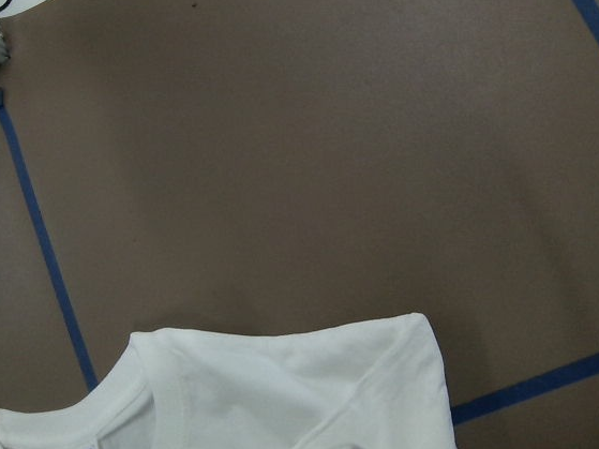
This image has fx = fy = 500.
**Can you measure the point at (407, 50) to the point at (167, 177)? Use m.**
Just about 0.184 m.

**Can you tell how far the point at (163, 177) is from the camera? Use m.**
Close to 0.356 m.

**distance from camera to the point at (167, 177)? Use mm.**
It's 355 mm away.

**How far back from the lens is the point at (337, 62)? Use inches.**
Roughly 12.7 in from the viewpoint.

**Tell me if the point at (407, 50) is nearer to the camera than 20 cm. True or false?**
false

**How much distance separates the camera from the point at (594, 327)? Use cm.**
The depth is 26.6 cm.

